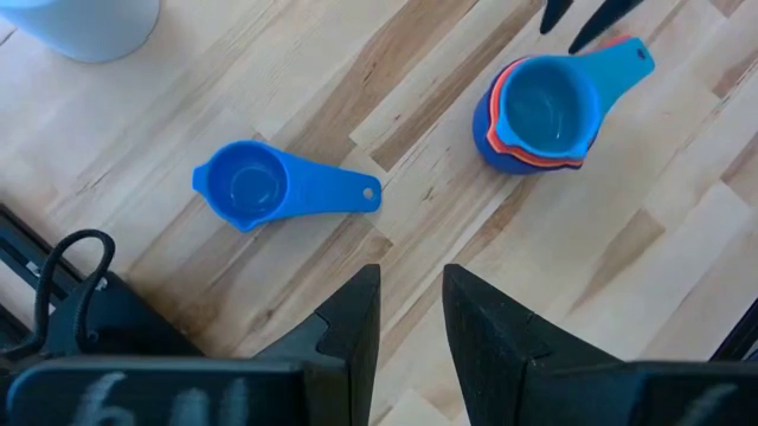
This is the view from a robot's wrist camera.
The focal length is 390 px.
(1) If a detector's box for the handle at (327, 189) landed squarely on the blue measuring cup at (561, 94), is the box displaced to the left or right of where it belongs?
Solution: right
(2) Which way should the camera turn, left or right, for the blue measuring cup to still be visible after whatever is at the centre of the current view has left the frame?
Solution: right
